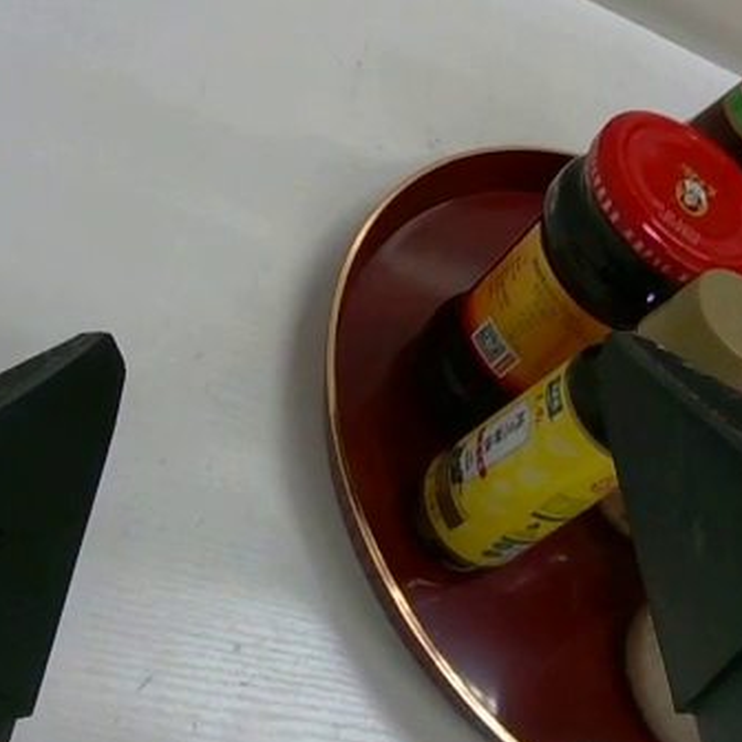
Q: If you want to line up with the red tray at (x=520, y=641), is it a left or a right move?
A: Right
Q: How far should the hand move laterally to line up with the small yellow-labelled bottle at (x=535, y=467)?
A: 2.0in right
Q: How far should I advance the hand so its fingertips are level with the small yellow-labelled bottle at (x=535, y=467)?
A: 1.3in
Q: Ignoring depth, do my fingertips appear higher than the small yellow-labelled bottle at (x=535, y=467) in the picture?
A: Yes
